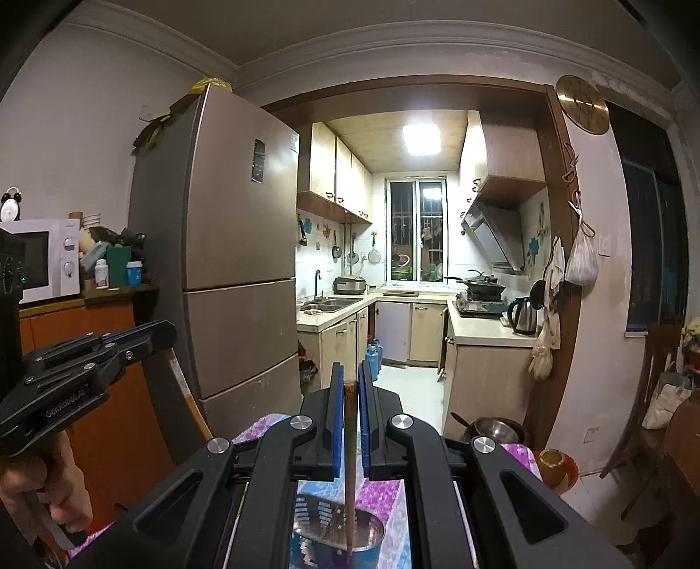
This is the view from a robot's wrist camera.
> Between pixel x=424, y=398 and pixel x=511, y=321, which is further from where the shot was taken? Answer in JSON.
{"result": "pixel x=424, y=398"}
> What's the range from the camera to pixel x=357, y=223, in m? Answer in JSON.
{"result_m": 3.27}
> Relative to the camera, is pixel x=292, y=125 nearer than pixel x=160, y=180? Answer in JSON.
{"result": false}
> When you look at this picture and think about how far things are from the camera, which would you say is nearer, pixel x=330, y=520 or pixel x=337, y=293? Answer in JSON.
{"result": "pixel x=330, y=520"}
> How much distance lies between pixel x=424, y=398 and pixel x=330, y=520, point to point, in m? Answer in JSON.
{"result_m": 2.10}
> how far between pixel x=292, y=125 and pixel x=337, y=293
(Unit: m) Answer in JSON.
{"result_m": 1.99}
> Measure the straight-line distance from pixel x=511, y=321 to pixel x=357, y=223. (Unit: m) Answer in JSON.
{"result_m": 2.33}
